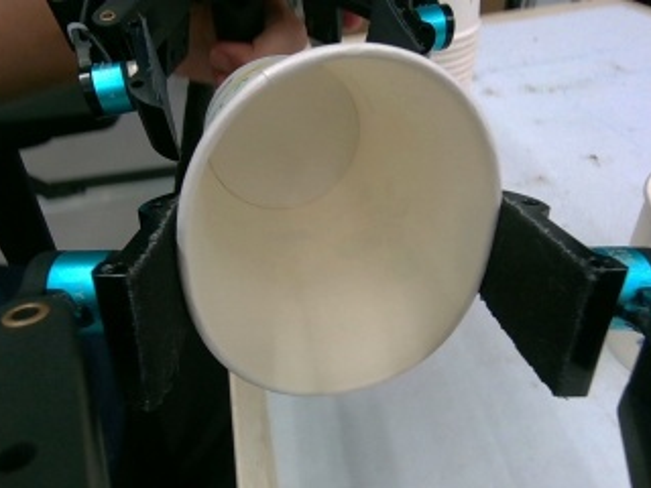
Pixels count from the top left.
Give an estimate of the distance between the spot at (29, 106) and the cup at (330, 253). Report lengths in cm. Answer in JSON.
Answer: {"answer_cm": 36.8}
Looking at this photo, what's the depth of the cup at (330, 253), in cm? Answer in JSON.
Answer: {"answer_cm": 12.2}
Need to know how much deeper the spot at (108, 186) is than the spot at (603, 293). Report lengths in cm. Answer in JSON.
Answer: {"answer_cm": 131.9}
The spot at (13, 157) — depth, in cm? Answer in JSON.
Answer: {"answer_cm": 40.2}
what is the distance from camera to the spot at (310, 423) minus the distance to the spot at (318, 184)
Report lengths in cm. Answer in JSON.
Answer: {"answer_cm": 6.2}
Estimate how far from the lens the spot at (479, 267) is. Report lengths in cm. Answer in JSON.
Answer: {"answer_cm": 9.9}
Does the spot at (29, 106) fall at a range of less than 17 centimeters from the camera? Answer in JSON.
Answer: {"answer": false}
